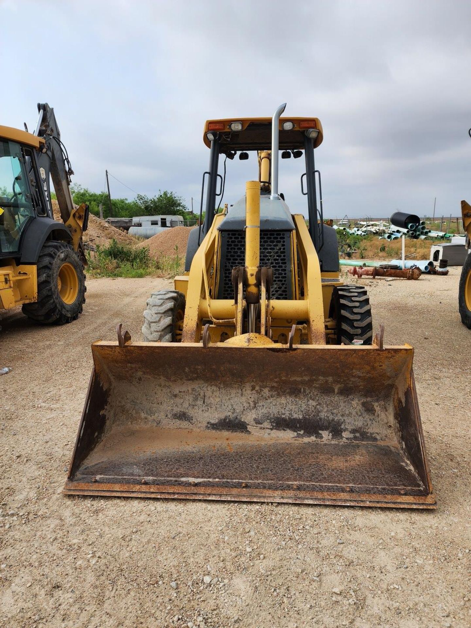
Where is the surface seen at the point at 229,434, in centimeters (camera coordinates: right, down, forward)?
(-4, 76, 270)

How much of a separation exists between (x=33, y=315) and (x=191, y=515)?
5.23 m

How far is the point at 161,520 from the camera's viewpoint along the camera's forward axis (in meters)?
2.23

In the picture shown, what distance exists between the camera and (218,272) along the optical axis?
3.88 meters

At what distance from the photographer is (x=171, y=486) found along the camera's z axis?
2350 millimetres

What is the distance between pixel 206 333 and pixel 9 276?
13.9ft

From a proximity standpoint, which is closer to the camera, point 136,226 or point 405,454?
point 405,454

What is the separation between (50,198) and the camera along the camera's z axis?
732cm

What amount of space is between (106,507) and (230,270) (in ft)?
7.24

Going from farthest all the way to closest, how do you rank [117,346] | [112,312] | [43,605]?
1. [112,312]
2. [117,346]
3. [43,605]

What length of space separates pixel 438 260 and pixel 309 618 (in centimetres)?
1528

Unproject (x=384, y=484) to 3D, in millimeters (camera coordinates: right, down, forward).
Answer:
(801, 917, 2289)

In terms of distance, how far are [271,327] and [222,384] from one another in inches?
41.5

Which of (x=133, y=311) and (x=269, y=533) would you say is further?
(x=133, y=311)

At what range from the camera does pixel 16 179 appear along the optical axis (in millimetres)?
6180

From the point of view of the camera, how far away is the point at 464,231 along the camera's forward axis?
6.89 metres

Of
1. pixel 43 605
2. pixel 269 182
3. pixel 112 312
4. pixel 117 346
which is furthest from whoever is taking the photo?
pixel 112 312

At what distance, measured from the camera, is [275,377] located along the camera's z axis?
8.91 ft

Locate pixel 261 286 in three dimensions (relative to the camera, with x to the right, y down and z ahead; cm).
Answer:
(19, -21, 317)

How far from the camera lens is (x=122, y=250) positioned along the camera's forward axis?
52.5ft

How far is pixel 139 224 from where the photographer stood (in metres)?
35.2

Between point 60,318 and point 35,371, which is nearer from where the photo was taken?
point 35,371

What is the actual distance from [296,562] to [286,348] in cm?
114
